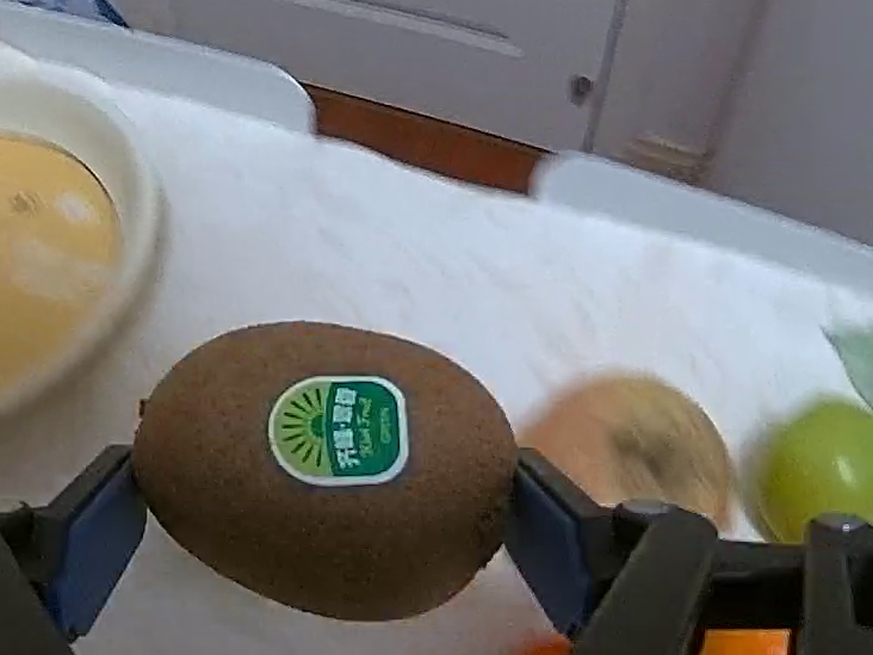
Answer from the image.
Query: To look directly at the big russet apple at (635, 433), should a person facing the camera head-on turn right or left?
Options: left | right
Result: left
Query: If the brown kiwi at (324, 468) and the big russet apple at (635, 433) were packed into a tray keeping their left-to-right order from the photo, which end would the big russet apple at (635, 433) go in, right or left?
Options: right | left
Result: right
